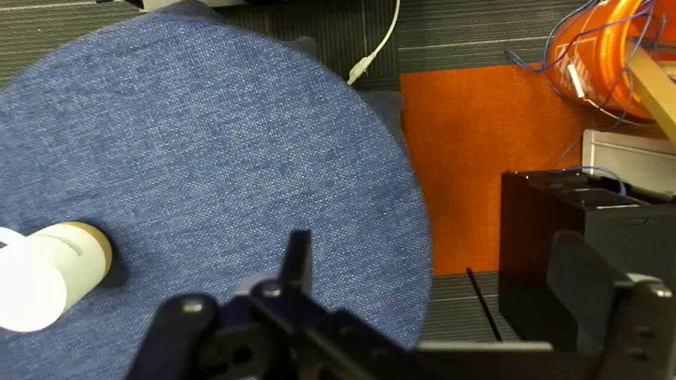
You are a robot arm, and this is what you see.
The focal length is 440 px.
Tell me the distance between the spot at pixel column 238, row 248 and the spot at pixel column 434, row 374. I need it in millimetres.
roughly 492 millimetres
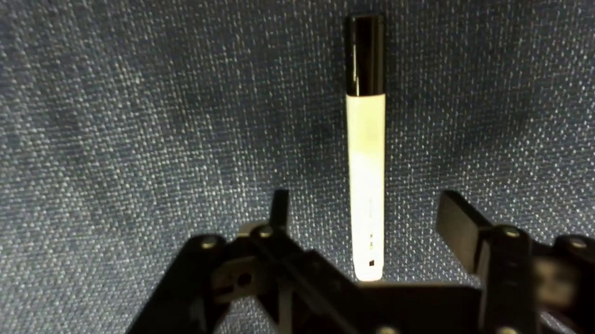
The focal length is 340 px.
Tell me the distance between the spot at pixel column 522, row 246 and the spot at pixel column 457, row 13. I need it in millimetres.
roughly 103 millimetres
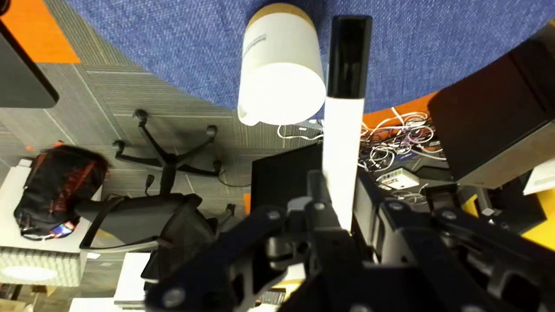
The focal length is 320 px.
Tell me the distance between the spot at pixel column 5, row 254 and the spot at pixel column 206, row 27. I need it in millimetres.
roughly 2067 millimetres
